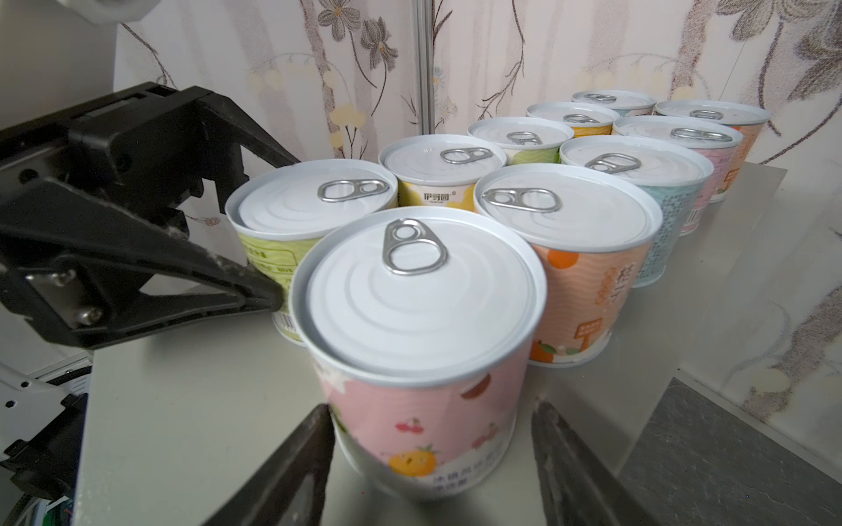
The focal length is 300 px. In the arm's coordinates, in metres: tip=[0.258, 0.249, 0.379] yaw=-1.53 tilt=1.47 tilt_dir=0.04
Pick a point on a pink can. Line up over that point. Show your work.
Pink can: at (419, 309)
Going straight down, the gripper lands at: (429, 422)
Gap right in the image ≈ -0.002 m
Gap up in the image ≈ 0.009 m
Image right, in the arm's axes = (cos(yaw), sin(yaw)) = (cos(-1.53), sin(-1.53)) = (0.041, -0.999)
Image up, in the arm's axes = (-sin(yaw), cos(yaw)) = (0.999, 0.041)
Move = gap right × image right + gap up × image up = -0.002 × (0.041, -0.999) + 0.009 × (0.999, 0.041) = (0.009, 0.002) m
Target = tip + move = (0.258, 0.249) + (0.009, 0.002) = (0.267, 0.251) m
Length of the move = √(0.009² + 0.002²) = 0.009 m
Already lined up (within 0.02 m)? 0.009 < 0.02, so yes
